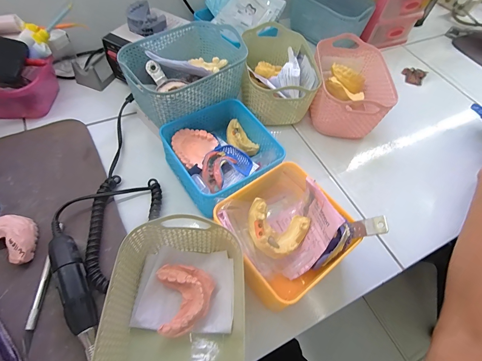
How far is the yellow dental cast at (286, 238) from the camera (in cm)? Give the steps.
Endpoints: (248, 211), (306, 235)
Actual size ≈ 7.2 cm
Size in the image = √((306 − 248)² + (235 − 211)²) = 63 px
Focal length ≈ 270 px
Distance from the camera = focal length × actual size / size in the image = 270 × 7.2 / 63 = 30.9 cm
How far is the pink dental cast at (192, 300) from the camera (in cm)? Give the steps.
Endpoints: (175, 264), (175, 337)
Actual size ≈ 7.7 cm
Size in the image = 337 − 264 = 73 px
Distance from the camera = focal length × actual size / size in the image = 270 × 7.7 / 73 = 28.5 cm
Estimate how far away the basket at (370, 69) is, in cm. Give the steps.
Endpoints: (352, 33), (352, 138)
Actual size ≈ 18.3 cm
Size in the image = 138 − 33 = 105 px
Distance from the camera = focal length × actual size / size in the image = 270 × 18.3 / 105 = 47.1 cm
